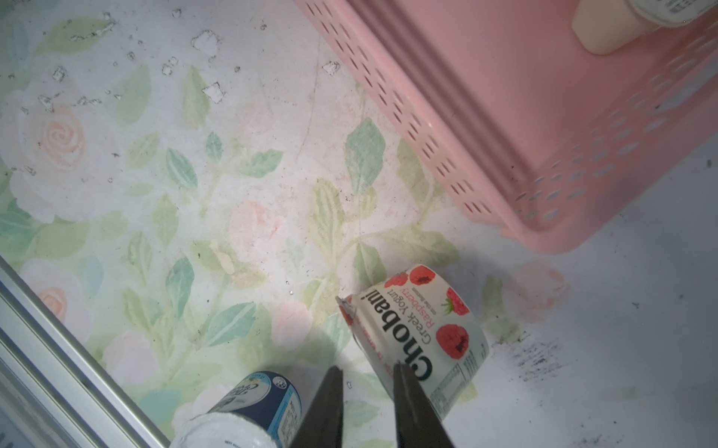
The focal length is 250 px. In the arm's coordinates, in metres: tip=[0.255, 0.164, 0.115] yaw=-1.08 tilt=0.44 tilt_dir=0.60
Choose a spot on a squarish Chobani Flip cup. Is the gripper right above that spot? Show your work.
Squarish Chobani Flip cup: at (412, 322)
Where the gripper would land: (370, 296)
Error right in the picture ≈ 0.021 m
Error up in the picture ≈ 0.010 m, after correcting for the viewing angle (in raw pixels, the point is below the landing spot)
Picture right, in the arm's axes = (cos(yaw), sin(yaw)) = (cos(-1.08), sin(-1.08)) = (0.471, -0.882)
Picture up, in the arm's axes = (-sin(yaw), cos(yaw)) = (0.882, 0.471)
Move = error right · picture right + error up · picture up = 0.021 · (0.471, -0.882) + 0.010 · (0.882, 0.471) = (0.019, -0.014) m
Target = tip + move = (0.255, 0.164) + (0.019, -0.014) = (0.274, 0.150) m
Distance to move = √(0.019² + (-0.014)²) = 0.024 m
Lined up (within 0.02 m)? 0.024 ≥ 0.02, so no
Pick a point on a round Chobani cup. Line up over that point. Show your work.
Round Chobani cup: at (255, 419)
Where the gripper would land: (370, 296)
Error right in the picture ≈ -0.065 m
Error up in the picture ≈ -0.052 m
Picture right, in the arm's axes = (cos(yaw), sin(yaw)) = (cos(-1.08), sin(-1.08)) = (0.471, -0.882)
Picture up, in the arm's axes = (-sin(yaw), cos(yaw)) = (0.882, 0.471)
Move = error right · picture right + error up · picture up = -0.065 · (0.471, -0.882) + (-0.052) · (0.882, 0.471) = (-0.076, 0.033) m
Target = tip + move = (0.255, 0.164) + (-0.076, 0.033) = (0.179, 0.197) m
Distance to move = √((-0.076)² + 0.033²) = 0.083 m
Lined up to begin with (within 0.02 m)? 0.083 ≥ 0.02, so no
